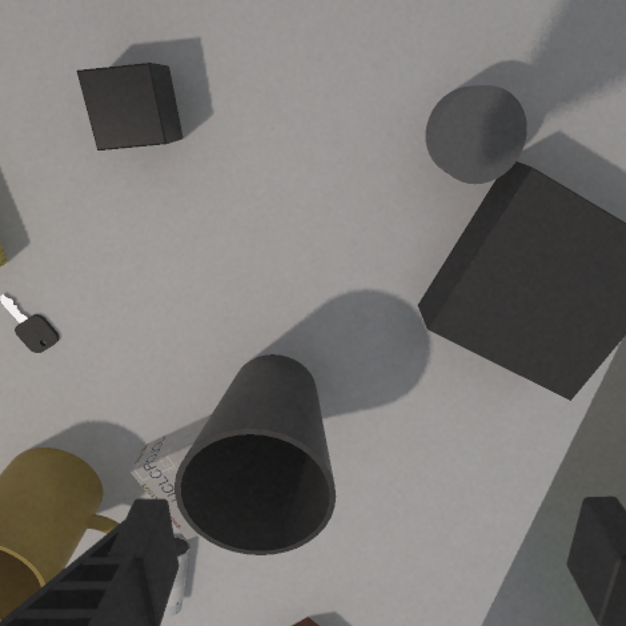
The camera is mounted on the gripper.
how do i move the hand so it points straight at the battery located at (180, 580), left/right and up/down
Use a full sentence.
The planar move that aligns the end effector with the battery located at (180, 580) is 11.9 centimeters to the left and 23.3 centimeters down.
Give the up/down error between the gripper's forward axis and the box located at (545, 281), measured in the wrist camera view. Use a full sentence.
Seen from the wrist camera, the box located at (545, 281) sits off the gripper axis vertically, at 0.4 centimeters up.
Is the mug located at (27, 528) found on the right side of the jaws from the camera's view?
no
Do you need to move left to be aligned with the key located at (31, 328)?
yes
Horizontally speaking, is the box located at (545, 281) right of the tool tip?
yes
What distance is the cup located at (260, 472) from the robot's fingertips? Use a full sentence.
The cup located at (260, 472) is located 20.9 centimeters from the end effector's fingertips.
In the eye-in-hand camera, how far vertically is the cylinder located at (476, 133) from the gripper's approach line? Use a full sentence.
The TCP, moving up or down in the tool frame to center on the cylinder located at (476, 133), needs to go 7.1 centimeters up.
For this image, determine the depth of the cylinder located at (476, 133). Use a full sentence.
Seen from the camera, the cylinder located at (476, 133) lies at a depth of 24.8 centimeters.
